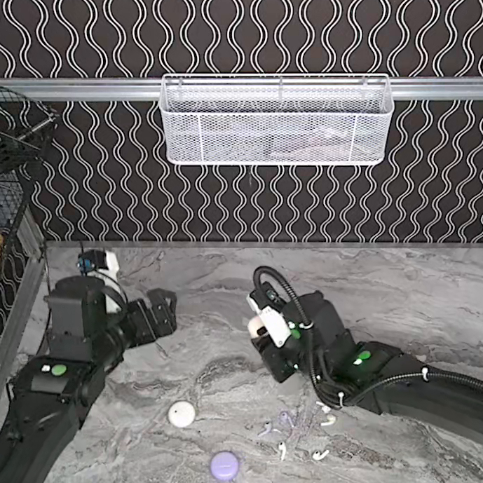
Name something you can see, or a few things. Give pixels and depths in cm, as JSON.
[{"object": "white wire mesh basket", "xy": [322, 126], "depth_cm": 96.3}]
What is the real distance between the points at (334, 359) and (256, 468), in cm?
32.9
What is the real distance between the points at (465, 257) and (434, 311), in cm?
17.9
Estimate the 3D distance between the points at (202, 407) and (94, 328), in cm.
39.6
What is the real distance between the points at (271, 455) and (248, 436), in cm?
5.4
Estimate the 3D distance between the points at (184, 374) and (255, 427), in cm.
17.8
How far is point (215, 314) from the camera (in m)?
1.106
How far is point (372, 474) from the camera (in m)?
0.897
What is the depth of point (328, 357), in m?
0.664
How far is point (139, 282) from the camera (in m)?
1.162
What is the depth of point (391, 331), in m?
1.089
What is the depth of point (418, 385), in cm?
58.3
